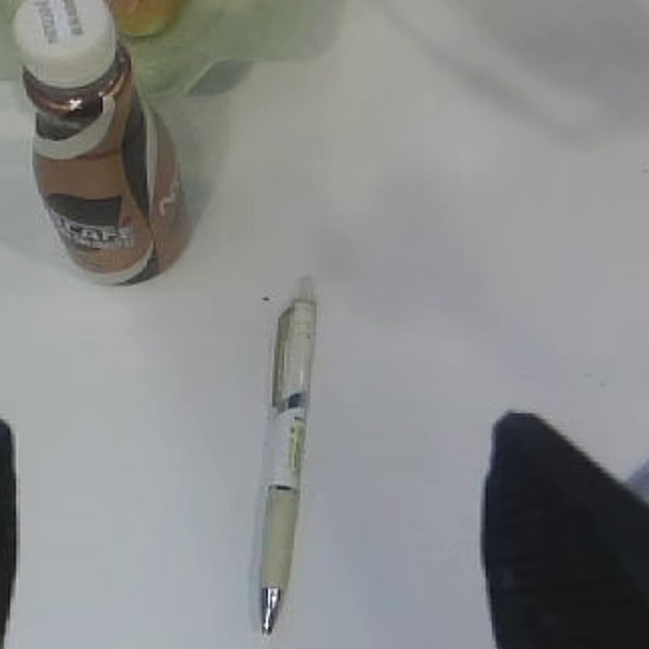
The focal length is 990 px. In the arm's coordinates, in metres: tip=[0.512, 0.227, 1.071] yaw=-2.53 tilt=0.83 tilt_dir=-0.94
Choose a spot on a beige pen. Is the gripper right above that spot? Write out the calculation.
Beige pen: pixel (281, 454)
Going straight down, the gripper lands at: (248, 645)
Offset right in the image ≈ 0.013 m
Offset up in the image ≈ 0.071 m
Image right, in the arm's axes = (cos(yaw), sin(yaw)) = (cos(-2.53), sin(-2.53)) = (-0.819, -0.574)
Image up, in the arm's axes = (-sin(yaw), cos(yaw)) = (0.574, -0.819)
Move = offset right × image right + offset up × image up = 0.013 × (-0.819, -0.574) + 0.071 × (0.574, -0.819) = (0.030, -0.066) m
Target = tip + move = (0.512, 0.227) + (0.030, -0.066) = (0.542, 0.161) m
Distance to move = √(0.030² + (-0.066)²) = 0.072 m
Lined up (within 0.02 m)? 0.072 ≥ 0.02, so no
